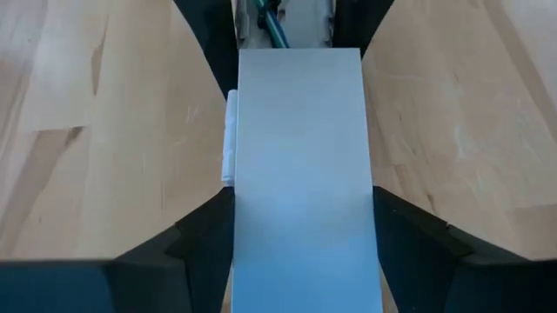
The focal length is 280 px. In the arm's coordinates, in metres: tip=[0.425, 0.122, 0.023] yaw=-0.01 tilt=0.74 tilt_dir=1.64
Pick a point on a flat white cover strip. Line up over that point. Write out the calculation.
Flat white cover strip: pixel (299, 174)
Spot straight below the gripper: (305, 204)
Error right in the picture ≈ -0.002 m
Error up in the picture ≈ 0.007 m
Picture right, in the arm's axes = (cos(yaw), sin(yaw)) = (cos(-0.01), sin(-0.01)) = (1.000, -0.010)
Picture up, in the arm's axes = (-sin(yaw), cos(yaw)) = (0.010, 1.000)
Move = error right × picture right + error up × picture up = -0.002 × (1.000, -0.010) + 0.007 × (0.010, 1.000) = (-0.002, 0.007) m
Goal = tip + move = (0.425, 0.122) + (-0.002, 0.007) = (0.423, 0.129) m
Distance to move = √((-0.002)² + 0.007²) = 0.007 m
Lined up before moving (within 0.02 m)? 0.007 < 0.02, so yes
